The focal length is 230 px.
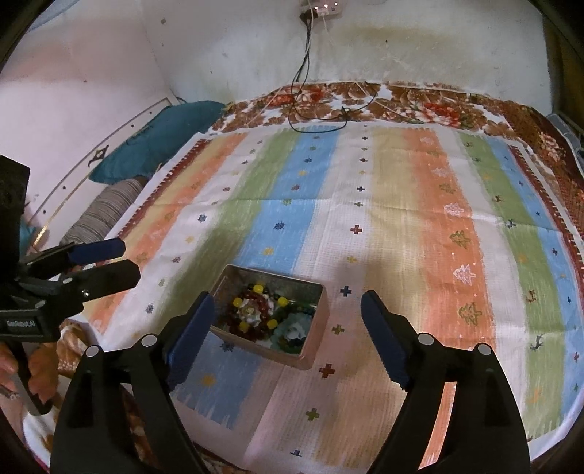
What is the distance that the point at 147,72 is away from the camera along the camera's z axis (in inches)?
32.72

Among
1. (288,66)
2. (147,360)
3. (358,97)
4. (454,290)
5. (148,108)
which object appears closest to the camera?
(147,360)

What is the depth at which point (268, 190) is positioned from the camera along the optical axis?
0.509 meters

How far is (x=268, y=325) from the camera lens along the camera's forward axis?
286 mm

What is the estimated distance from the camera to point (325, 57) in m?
0.732

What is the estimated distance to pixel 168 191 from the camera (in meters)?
0.639

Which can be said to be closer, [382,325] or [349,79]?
[382,325]

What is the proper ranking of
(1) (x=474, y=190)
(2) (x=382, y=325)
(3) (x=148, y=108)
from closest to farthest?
1. (2) (x=382, y=325)
2. (1) (x=474, y=190)
3. (3) (x=148, y=108)

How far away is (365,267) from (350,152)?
34.6cm

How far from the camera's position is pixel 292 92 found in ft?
2.907

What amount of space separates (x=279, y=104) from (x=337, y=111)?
292 mm

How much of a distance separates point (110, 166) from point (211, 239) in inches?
31.00

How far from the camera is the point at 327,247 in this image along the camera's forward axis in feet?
1.192

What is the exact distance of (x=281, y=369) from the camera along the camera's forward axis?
248mm

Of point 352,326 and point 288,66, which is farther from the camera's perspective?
point 288,66

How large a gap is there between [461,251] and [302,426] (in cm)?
34.6

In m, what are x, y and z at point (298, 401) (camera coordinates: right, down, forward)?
(0.008, 0.192, 0.212)

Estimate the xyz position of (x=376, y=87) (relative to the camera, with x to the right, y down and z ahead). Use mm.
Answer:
(347, -613, 713)

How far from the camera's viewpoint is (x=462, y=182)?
39.0 cm

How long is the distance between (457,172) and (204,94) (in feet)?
4.136

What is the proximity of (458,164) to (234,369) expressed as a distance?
64.0cm

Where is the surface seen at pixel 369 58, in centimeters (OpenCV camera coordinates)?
(32.9, -75.6, 67.3)

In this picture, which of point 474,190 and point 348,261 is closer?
point 348,261
